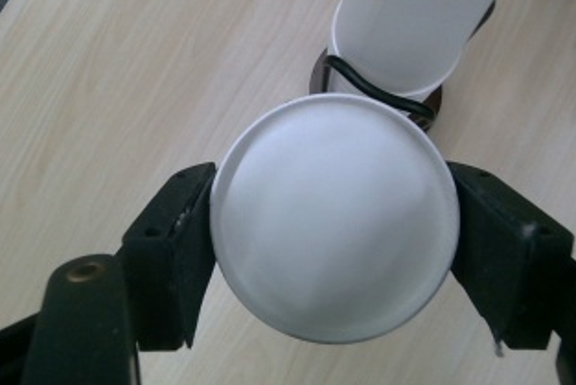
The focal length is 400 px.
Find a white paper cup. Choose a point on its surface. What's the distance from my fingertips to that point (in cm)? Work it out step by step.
Where the fingertips would meet: at (325, 192), depth ≈ 11.4 cm
White paper cup: at (335, 203), depth ≈ 8.7 cm
Forward = object depth − fingertip depth = 8.7 − 11.4 = -2.7 cm
Right of the fingertips ≈ 0.0 cm
Down from the fingertips ≈ 0.1 cm
Distance = √(forward² + right² + down²) = √((-2.7)² + 0.0² + 0.1²) = 2.7 cm
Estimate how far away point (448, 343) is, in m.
0.31
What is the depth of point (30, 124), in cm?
34.3
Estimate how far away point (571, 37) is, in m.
0.33
